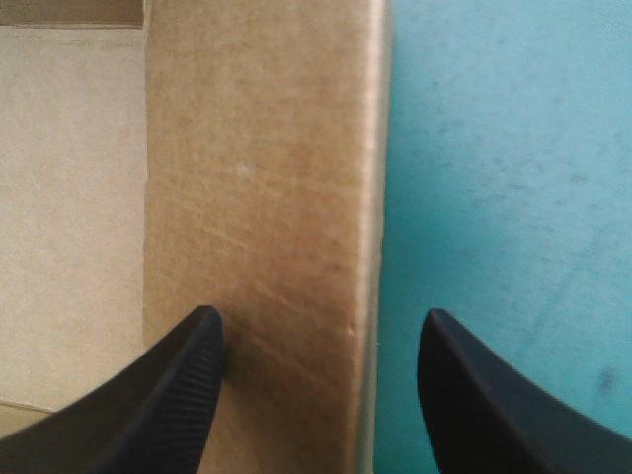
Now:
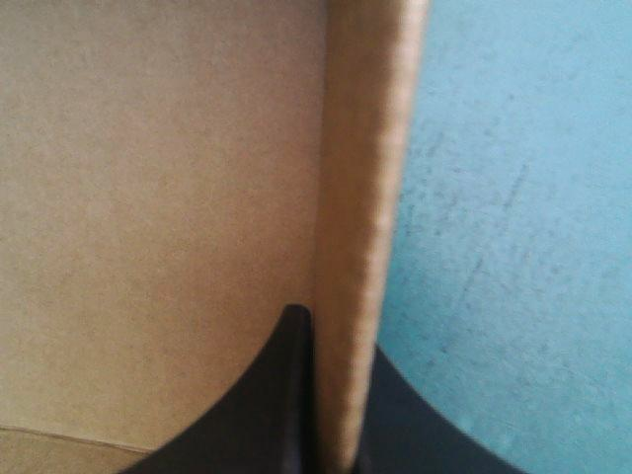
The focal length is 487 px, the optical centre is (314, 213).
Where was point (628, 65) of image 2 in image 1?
out of view
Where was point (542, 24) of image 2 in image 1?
out of view
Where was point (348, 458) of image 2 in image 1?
on the gripper
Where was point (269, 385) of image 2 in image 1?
on the gripper
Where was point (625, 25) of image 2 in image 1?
out of view
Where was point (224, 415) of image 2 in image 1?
on the gripper
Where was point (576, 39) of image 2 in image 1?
out of view
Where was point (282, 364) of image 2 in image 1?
on the gripper
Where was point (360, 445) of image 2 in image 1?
on the gripper
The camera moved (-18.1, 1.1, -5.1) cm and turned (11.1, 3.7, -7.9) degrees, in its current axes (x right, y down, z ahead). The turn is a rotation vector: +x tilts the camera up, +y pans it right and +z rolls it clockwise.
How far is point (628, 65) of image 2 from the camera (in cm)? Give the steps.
In image 1: out of view, so can't triangulate
Depth by eye ≈ 25.2 cm
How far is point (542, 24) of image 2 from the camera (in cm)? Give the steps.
In image 1: out of view, so can't triangulate
Depth by eye ≈ 25.9 cm
